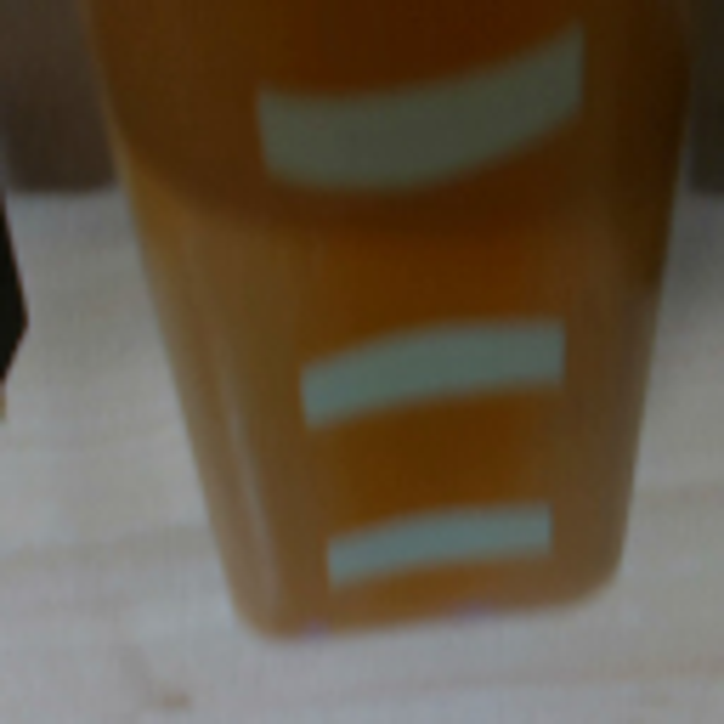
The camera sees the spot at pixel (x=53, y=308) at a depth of 0.09 meters.
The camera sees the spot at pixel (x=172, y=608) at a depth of 0.11 meters.
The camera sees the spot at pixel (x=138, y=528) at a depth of 0.10 meters.
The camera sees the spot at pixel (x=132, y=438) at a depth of 0.10 meters.
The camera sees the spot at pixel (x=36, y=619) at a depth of 0.11 meters.
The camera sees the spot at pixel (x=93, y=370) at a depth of 0.09 meters.
